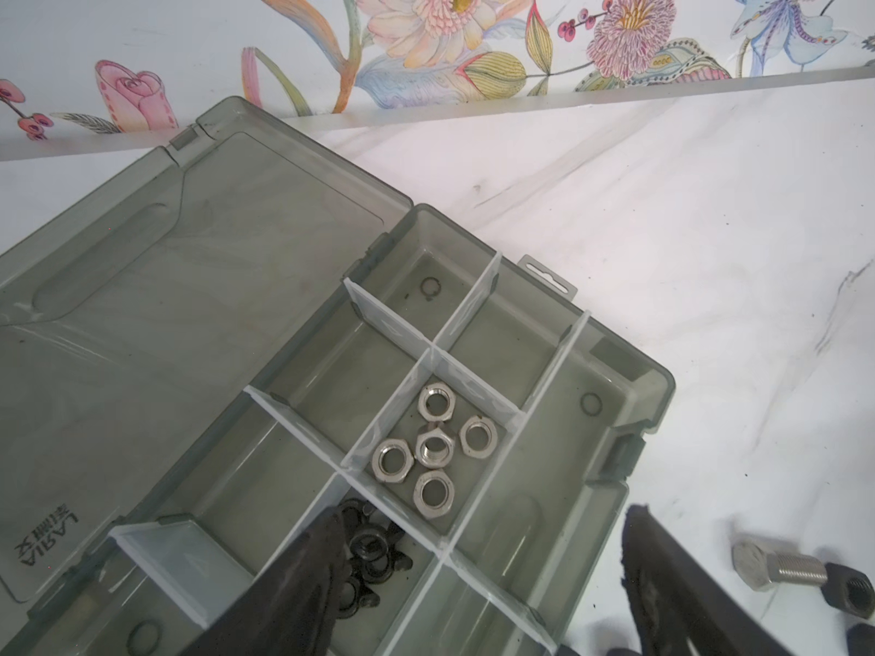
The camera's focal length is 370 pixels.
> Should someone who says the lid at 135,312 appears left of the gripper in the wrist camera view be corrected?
no
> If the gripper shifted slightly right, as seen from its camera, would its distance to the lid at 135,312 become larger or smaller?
larger
